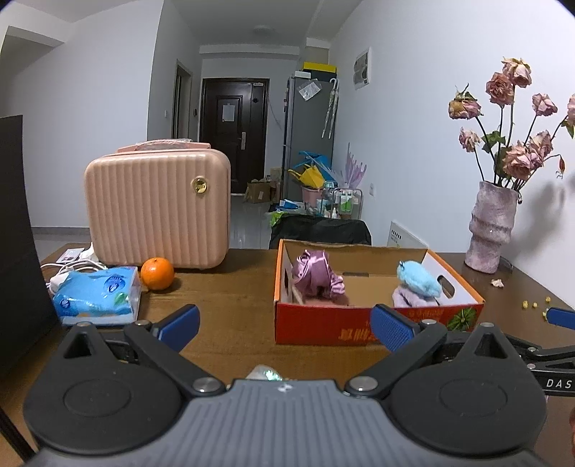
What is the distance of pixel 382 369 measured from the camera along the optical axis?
0.217 feet

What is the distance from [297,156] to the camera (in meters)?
2.936

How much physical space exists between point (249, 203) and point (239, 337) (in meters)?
3.974

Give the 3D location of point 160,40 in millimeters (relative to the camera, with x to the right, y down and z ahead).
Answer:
(-1321, -2101, 1996)

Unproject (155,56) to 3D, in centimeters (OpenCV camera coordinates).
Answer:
(-133.1, -188.2, 202.5)

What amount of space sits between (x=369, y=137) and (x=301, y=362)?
2.011 metres

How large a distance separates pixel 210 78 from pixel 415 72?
156.44 inches

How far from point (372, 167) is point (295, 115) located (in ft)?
4.378

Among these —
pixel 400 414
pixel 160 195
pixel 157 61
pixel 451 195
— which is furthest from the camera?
pixel 157 61

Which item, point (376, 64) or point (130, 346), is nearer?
point (130, 346)

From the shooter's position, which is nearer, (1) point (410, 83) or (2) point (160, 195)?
(2) point (160, 195)

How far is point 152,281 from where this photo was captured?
0.428m

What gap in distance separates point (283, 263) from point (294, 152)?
8.886 feet

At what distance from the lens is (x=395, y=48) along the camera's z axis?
4.425 ft

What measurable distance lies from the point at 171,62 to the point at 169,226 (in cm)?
313.5

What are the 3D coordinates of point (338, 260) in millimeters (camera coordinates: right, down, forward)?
(108, 41, 551)

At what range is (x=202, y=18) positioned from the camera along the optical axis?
8.210 feet

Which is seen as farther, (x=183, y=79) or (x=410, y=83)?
(x=183, y=79)

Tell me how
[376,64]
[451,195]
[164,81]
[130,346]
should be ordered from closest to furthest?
[130,346] → [451,195] → [376,64] → [164,81]

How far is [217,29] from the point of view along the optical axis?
295.8cm

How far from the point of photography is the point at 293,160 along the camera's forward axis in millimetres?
2979

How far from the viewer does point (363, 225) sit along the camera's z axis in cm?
130.8

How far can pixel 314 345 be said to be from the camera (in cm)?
35.2
